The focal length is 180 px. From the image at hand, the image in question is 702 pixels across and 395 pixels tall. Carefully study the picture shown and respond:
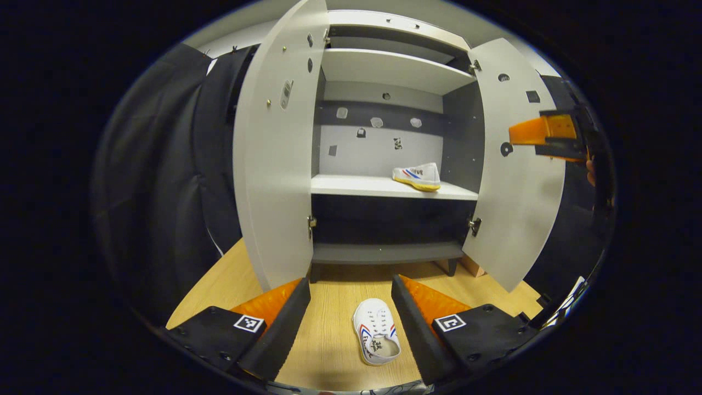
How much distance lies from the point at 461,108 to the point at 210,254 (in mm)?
1401

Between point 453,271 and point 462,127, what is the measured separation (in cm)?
58.7

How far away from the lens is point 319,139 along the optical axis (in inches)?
23.55

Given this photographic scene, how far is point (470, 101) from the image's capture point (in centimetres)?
41.7

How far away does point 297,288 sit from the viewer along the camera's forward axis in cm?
12.6

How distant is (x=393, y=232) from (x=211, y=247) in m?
0.94

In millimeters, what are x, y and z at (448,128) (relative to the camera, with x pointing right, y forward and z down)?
(402, 586, -329)

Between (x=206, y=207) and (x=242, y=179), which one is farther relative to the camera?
(x=206, y=207)

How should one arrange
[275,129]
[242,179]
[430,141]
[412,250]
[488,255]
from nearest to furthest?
[242,179]
[275,129]
[488,255]
[412,250]
[430,141]

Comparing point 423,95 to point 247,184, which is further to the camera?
point 423,95

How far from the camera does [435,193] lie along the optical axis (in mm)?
416

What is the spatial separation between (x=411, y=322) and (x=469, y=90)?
73.5cm

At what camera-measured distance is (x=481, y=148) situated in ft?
1.34

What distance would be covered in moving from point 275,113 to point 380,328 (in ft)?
1.54

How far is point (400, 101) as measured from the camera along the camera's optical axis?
595 mm

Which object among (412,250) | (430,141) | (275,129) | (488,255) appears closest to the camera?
(275,129)

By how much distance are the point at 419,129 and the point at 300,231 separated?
63.7 cm

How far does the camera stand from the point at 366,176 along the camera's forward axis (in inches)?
27.22

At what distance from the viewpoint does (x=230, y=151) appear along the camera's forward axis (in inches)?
29.31

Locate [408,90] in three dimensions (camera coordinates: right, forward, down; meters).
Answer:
(0.241, 0.575, -0.520)

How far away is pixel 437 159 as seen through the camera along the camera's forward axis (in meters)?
0.69

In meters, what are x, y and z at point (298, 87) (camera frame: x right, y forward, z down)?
(-0.085, 0.219, -0.204)
